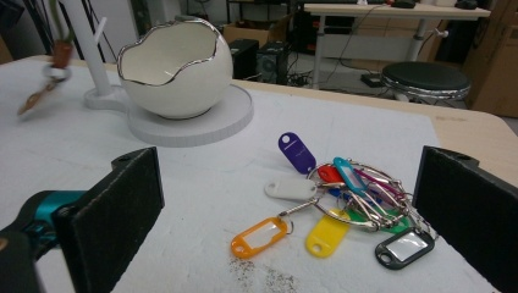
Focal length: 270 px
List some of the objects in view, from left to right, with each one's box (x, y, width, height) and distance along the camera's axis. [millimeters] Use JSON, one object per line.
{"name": "wooden desk", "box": [0, 57, 518, 236], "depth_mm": 244}
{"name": "hanging keychain", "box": [17, 0, 58, 116], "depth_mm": 359}
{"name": "white ceramic bowl", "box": [117, 18, 115, 100], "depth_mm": 270}
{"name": "cardboard box", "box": [224, 15, 68, 33], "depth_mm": 2357}
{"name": "colorful key tag bunch", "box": [231, 132, 203, 138], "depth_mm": 224}
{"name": "hanging keychain", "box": [231, 198, 87, 61], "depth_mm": 202}
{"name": "hanging keychain", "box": [279, 132, 37, 43], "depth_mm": 257}
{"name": "wooden desk", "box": [304, 4, 186, 85], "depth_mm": 1723}
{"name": "hanging keychain", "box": [305, 209, 46, 49], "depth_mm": 199}
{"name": "hanging keychain", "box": [316, 164, 30, 33], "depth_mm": 246}
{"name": "hanging keychain", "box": [375, 227, 60, 43], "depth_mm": 193}
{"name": "black round stool", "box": [381, 61, 89, 39], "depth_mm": 970}
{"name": "cardboard box", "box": [462, 0, 56, 117], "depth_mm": 1563}

